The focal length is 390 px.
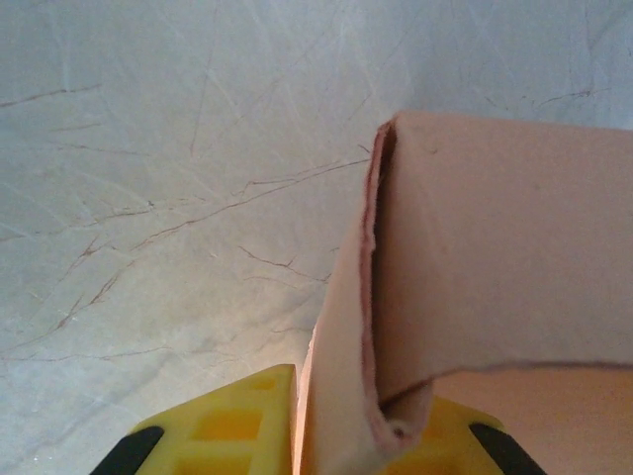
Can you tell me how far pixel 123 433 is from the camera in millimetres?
106

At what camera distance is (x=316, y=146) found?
0.100 metres

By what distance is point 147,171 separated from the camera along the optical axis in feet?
0.272

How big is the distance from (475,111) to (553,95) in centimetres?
3.8

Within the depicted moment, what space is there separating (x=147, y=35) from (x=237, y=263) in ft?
0.181

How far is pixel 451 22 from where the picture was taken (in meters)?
0.103

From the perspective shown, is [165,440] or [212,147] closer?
[165,440]

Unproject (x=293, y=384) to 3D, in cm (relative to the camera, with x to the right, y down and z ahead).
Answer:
(-0.4, 3.1, 8.1)

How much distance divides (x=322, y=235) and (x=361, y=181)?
19mm

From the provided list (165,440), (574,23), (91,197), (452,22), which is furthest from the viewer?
(574,23)

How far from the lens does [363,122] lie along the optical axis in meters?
0.103

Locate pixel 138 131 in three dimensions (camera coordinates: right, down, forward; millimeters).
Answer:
(-35, -22, 79)

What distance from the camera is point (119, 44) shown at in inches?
2.82

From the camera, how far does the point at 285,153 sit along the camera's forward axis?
3.79 inches

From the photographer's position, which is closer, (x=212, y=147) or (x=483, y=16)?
(x=212, y=147)

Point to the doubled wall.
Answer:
(504,247)

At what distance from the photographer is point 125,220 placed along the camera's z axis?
8.5 centimetres
